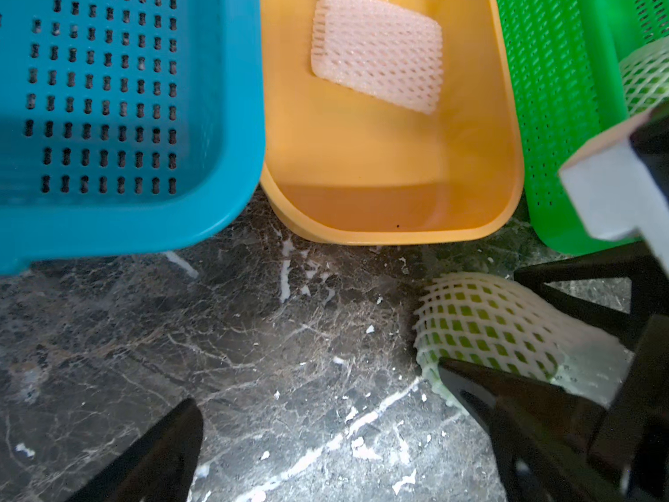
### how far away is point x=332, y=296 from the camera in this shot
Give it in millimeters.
Point x=332, y=296 is at a depth of 203 mm.

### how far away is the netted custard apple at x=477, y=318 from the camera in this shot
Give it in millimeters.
The netted custard apple at x=477, y=318 is at a depth of 172 mm.

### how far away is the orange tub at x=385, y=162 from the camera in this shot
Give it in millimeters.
The orange tub at x=385, y=162 is at a depth of 225 mm.

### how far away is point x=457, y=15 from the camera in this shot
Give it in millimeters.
Point x=457, y=15 is at a depth of 218 mm.

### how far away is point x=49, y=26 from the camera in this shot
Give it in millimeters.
Point x=49, y=26 is at a depth of 179 mm.

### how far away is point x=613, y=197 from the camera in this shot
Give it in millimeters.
Point x=613, y=197 is at a depth of 86 mm.

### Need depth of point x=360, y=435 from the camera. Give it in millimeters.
The camera is separated from point x=360, y=435 by 195 mm.

